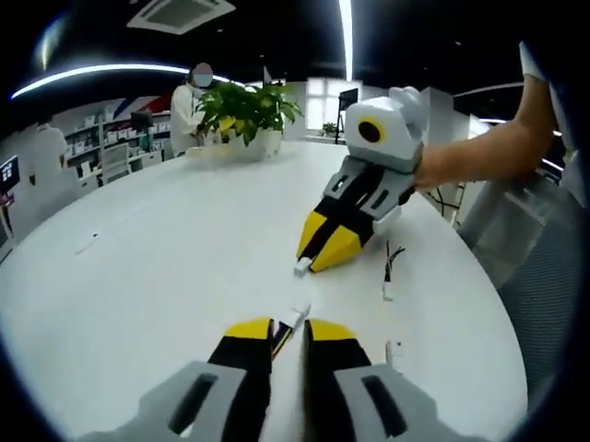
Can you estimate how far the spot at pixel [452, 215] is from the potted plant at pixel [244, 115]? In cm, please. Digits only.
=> 325.0
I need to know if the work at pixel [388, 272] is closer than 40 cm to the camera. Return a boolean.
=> true
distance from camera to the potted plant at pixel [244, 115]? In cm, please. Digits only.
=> 53.5
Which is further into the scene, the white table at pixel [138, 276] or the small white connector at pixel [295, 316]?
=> white table
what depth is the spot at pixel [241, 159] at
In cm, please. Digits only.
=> 64.8
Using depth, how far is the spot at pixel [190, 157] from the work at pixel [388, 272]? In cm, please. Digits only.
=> 69.3
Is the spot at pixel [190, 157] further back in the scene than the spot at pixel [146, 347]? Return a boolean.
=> true
